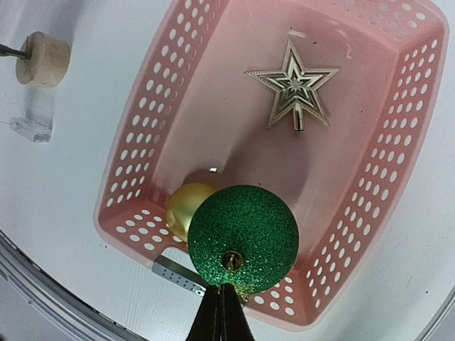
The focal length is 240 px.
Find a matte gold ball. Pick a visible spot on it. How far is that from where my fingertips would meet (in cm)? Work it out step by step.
Where the fingertips would meet: at (221, 295), depth ~ 9.3 cm
Matte gold ball: at (186, 207), depth ~ 20.3 cm
Forward = object depth - fingertip depth = 20.3 - 9.3 = 11.0 cm
Right of the fingertips ~ -3.0 cm
Down from the fingertips ~ -2.1 cm
Distance = sqrt(forward**2 + right**2 + down**2) = sqrt(11.0**2 + (-3.0)**2 + (-2.1)**2) = 11.6 cm
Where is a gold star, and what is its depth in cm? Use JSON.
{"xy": [293, 91], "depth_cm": 21.8}
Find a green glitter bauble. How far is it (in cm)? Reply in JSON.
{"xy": [242, 239], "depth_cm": 13.2}
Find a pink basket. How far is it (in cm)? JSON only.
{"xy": [142, 177], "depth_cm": 23.8}
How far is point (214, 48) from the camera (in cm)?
22.9
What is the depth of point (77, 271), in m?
0.312
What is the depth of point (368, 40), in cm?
19.7
